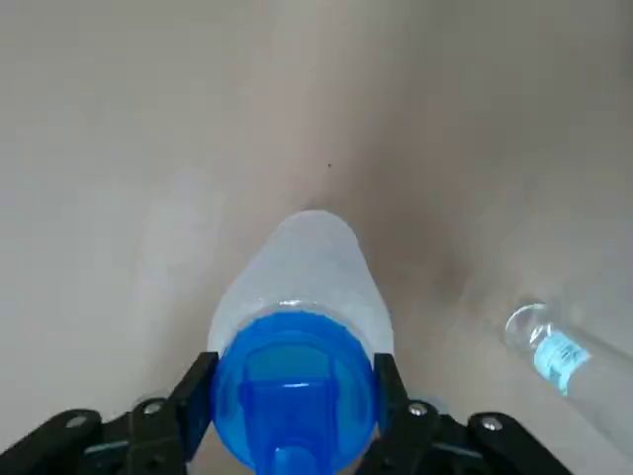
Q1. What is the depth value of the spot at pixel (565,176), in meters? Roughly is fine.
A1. About 0.40 metres

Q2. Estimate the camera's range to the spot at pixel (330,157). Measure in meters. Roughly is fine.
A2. About 0.40 metres

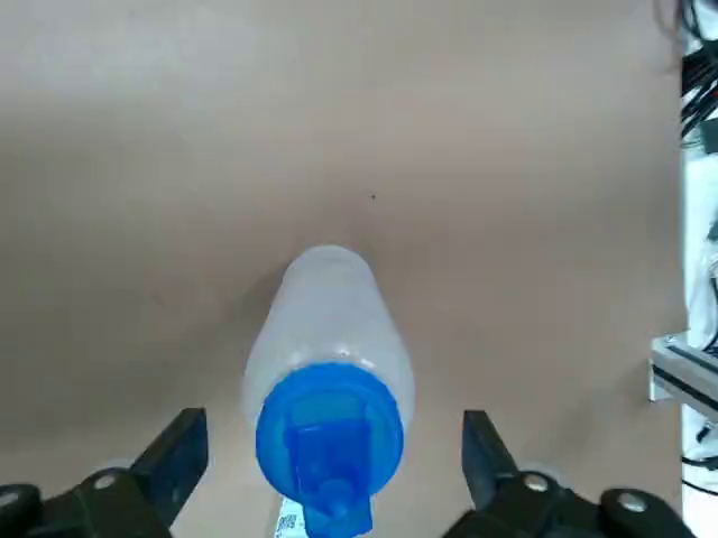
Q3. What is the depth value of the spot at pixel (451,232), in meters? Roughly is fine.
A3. About 0.41 metres

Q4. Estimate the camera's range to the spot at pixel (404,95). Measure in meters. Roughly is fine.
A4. About 0.38 metres

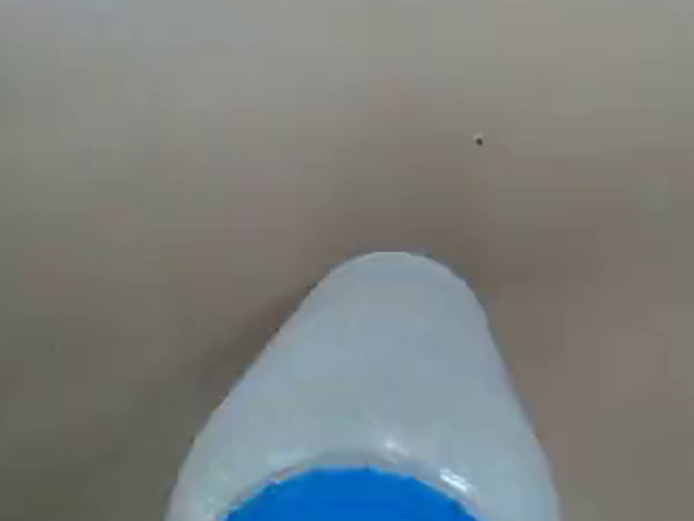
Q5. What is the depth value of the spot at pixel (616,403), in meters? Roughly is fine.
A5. About 0.39 metres

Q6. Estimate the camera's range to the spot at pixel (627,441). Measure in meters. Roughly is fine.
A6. About 0.39 metres

